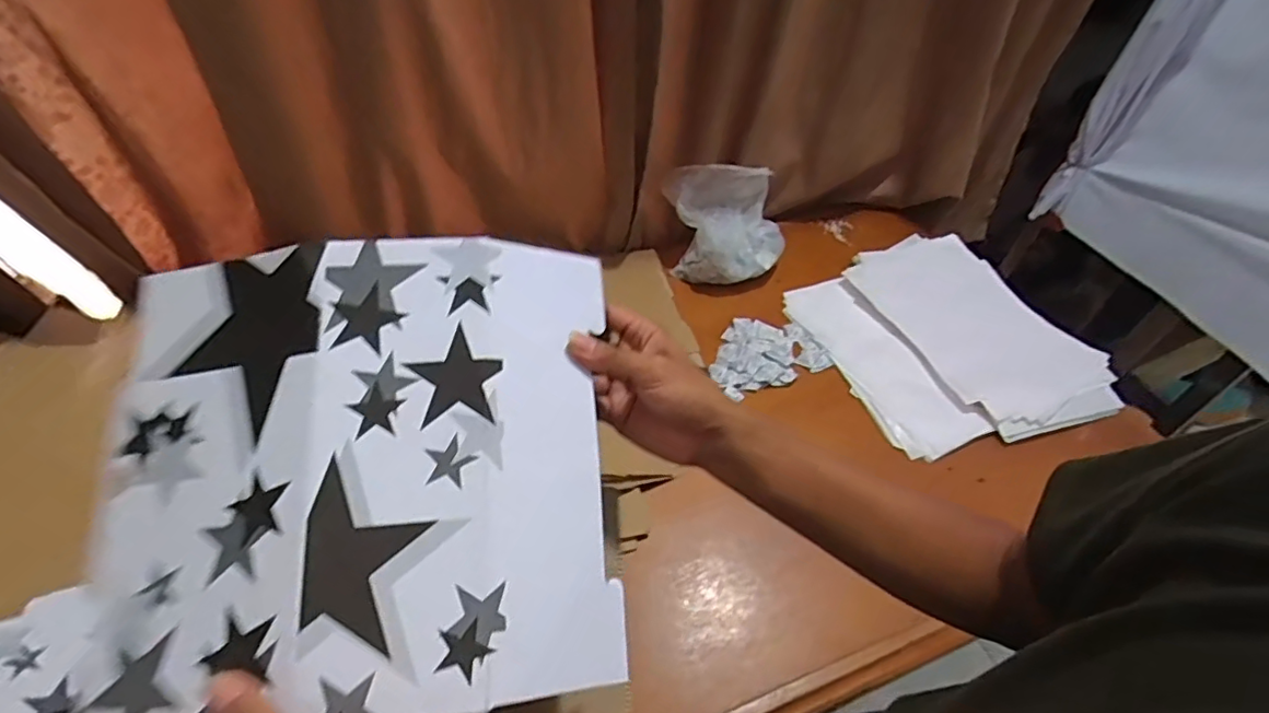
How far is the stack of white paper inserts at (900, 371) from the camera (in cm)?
98.9
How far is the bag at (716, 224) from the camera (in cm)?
107.4
